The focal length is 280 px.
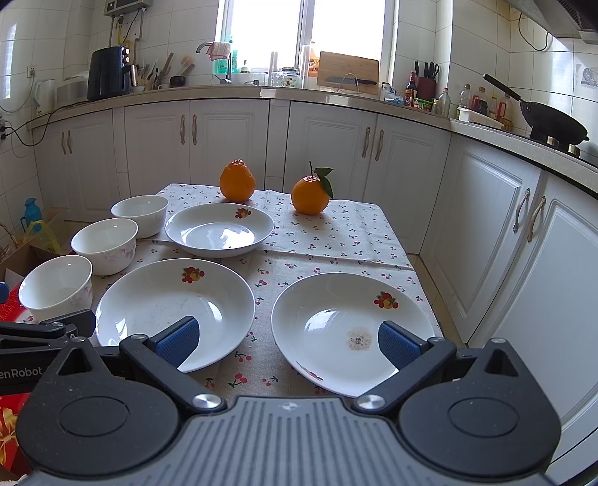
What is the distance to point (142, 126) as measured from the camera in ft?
3.69

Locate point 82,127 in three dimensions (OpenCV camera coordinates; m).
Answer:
(-1.157, -0.721, 1.102)

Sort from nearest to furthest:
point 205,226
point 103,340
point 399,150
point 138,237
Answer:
point 103,340 < point 138,237 < point 205,226 < point 399,150

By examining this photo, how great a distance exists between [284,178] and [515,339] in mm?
1129

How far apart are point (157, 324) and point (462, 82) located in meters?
1.69

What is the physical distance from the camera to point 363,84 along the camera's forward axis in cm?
132.4

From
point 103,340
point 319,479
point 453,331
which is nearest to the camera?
point 319,479

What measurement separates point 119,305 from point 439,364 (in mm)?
325

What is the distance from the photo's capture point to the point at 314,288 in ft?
1.12

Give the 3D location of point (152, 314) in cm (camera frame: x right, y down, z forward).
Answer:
(-16.2, 6.8, 29.4)

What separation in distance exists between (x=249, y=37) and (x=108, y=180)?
1.22 metres

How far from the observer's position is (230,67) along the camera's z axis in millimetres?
1296

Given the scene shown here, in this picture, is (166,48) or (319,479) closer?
(319,479)

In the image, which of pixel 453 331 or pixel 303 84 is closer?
pixel 453 331

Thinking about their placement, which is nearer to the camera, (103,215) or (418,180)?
(418,180)

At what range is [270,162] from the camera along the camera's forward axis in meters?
1.22

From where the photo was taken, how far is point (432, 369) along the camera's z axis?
6.7 centimetres

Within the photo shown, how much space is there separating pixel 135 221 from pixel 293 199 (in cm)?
32.6

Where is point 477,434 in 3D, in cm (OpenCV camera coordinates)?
(3.7, 3.6, 3.8)

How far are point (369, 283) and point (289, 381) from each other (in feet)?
0.56

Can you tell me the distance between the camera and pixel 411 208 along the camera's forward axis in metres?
1.27

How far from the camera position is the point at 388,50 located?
4.293ft

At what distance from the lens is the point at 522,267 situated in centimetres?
61.6
